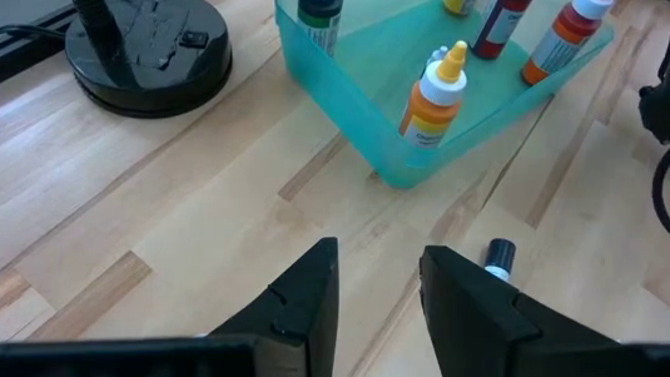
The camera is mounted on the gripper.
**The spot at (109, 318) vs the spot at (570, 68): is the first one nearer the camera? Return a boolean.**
True

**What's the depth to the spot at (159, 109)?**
About 32.2 cm.

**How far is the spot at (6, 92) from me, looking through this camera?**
About 32.4 cm.

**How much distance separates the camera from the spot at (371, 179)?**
About 32.3 cm.

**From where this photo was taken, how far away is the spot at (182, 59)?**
About 32.4 cm.

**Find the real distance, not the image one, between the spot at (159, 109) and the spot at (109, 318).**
About 15.8 cm.

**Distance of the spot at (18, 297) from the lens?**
About 25.3 cm.

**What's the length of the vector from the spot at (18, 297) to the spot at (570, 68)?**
About 44.2 cm.

